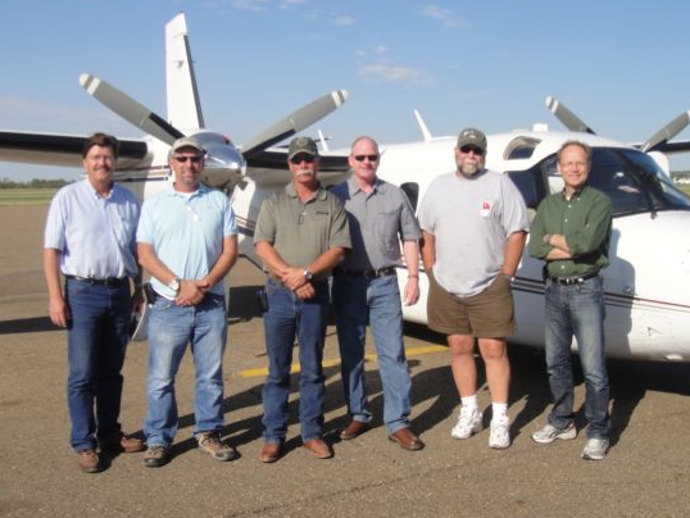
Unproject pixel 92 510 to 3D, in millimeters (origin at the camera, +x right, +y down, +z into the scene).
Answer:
(-1427, 1427, 4077)

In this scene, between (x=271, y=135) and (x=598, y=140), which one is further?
(x=271, y=135)

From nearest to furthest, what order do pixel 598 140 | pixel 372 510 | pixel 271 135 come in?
pixel 372 510
pixel 598 140
pixel 271 135

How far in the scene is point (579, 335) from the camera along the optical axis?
198 inches

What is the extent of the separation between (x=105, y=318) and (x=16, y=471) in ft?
3.70

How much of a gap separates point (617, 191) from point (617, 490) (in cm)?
272

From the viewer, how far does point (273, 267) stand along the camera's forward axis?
4.78 m

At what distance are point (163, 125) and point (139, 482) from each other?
5715mm

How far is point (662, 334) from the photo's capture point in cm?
552

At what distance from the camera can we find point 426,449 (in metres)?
5.14

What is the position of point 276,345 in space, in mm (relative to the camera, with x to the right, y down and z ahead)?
(-466, 587, 4911)

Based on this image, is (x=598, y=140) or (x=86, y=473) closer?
(x=86, y=473)

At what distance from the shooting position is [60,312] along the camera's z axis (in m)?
4.60

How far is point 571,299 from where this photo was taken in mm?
5017

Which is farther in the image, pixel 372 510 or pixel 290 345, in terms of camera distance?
pixel 290 345

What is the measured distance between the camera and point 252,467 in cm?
481

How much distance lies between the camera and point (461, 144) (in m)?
5.13

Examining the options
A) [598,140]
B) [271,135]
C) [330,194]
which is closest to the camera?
[330,194]

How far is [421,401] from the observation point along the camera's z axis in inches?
250

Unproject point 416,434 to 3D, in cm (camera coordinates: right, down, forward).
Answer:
(54, 132, 550)

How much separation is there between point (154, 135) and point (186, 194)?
191 inches

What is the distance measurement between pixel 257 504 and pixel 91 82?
7066mm

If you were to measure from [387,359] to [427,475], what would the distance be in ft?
2.97
